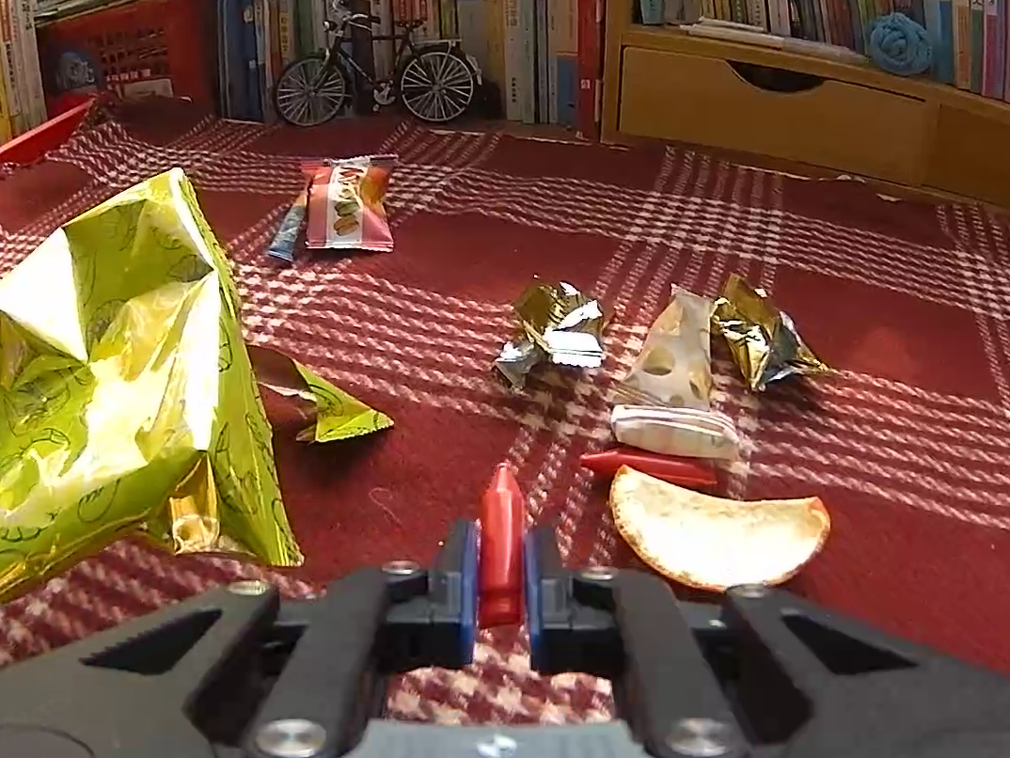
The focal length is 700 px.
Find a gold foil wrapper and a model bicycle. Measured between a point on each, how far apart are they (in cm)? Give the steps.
Gold foil wrapper: pixel (561, 323), depth ≈ 26.9 cm
Model bicycle: pixel (436, 81), depth ≈ 56.9 cm
Offset in the image plane ≈ 24.5 cm
Depth offset = 56.9 - 26.9 = 30.0 cm
Straight-line distance = √(offset in the image plane² + depth offset²) = √(24.5² + 30.0²) = 38.7 cm
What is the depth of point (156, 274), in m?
0.20
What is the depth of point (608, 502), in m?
0.23
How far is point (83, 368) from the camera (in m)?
0.18
